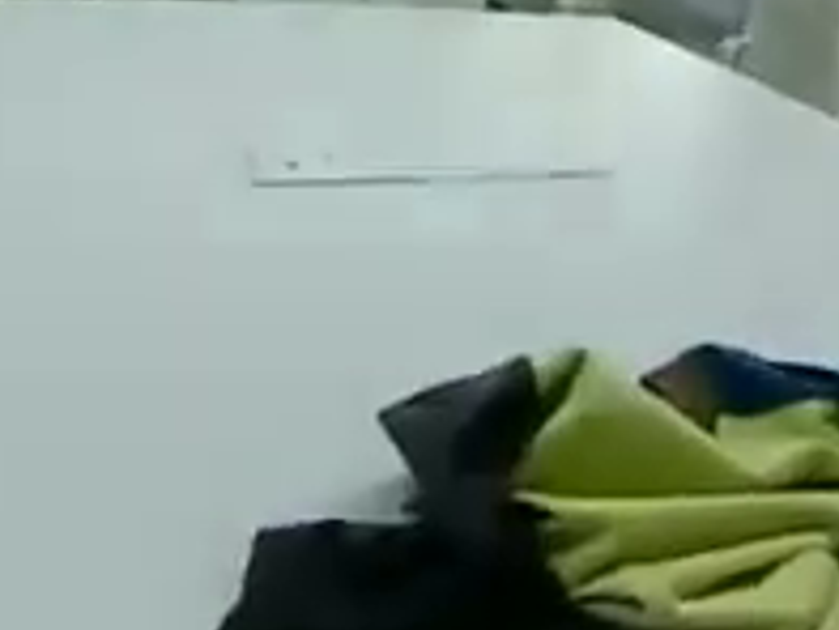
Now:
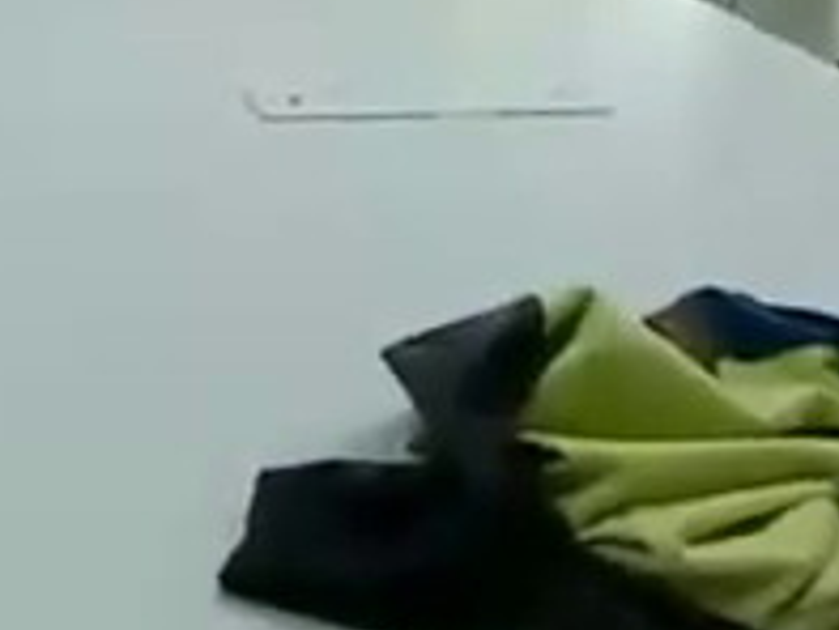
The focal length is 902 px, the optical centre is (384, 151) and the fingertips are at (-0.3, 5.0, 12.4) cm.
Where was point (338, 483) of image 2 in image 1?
[335, 543]
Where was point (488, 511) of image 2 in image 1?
[481, 570]
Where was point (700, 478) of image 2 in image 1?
[694, 535]
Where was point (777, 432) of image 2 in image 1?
[772, 486]
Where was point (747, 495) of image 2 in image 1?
[741, 550]
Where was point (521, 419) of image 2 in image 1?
[514, 479]
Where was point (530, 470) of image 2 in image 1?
[523, 529]
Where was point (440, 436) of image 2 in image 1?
[434, 496]
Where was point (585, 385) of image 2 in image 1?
[579, 444]
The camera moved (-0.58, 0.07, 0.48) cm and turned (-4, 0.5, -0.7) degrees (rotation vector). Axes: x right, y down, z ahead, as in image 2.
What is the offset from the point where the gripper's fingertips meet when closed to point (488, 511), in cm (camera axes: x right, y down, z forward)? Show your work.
Match in image 1: (481, 570)
Lens distortion: large, but it mostly cancels out here
Corrected for the turn = (481, 570) rotated by (4, -0.5, 0.7) degrees = (466, 496)
Shift in x = 466 - 488 = -22 px
Pixels from centre = 466 - 384 = 82 px
Depth = (focal length * move right - pixels from centre * move ahead) / shift = (902 * (-0.58) - 82 * 0.48) / (-22) = (-523.16 - 39.36) / (-22) = -562.52 / (-22) = 25.6 cm
Right of the camera ~ 3.1 cm
Down from the camera ~ 10.8 cm
From the fingertips = (right, down, depth) - fingertips = (3.1, 10.8, 25.6) - (-0.3, 5.0, 12.4) = (3.4, 5.8, 13.2) cm
Is that point where the fingertips would close? no
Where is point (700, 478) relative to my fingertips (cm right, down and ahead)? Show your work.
Match in image 1: (694, 535)
Lens distortion: too large to triangulate
Estimated depth ~ 27.5 cm
Right of the camera ~ 10.6 cm
Down from the camera ~ 11.0 cm
From the fingertips = (right, down, depth) - fingertips = (10.6, 11.0, 27.5) - (-0.3, 5.0, 12.4) = (10.9, 6.0, 15.1) cm
Is that point where the fingertips would close? no
